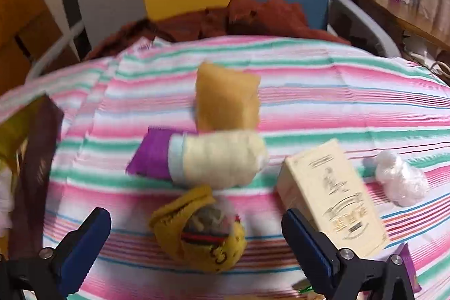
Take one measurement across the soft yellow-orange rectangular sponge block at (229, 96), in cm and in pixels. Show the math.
True span ≈ 5.8 cm
Endpoints: (195, 96), (259, 96)
Span in the image = 259 - 195 = 64 px
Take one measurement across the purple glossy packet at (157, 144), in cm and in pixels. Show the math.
True span ≈ 4.8 cm
Endpoints: (148, 177), (163, 127)
Span in the image = √((163 - 148)² + (177 - 127)²) = 52 px
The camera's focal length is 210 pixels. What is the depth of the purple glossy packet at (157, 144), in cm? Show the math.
Depth = focal length · true span / span in the image = 210 · 4.8 / 52 = 19.4 cm
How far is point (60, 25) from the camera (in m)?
1.084
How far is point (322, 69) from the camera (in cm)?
23.6
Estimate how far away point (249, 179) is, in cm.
14.8
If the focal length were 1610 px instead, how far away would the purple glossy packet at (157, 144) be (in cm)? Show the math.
Depth = focal length · true span / span in the image = 1610 · 4.8 / 52 = 148.6 cm
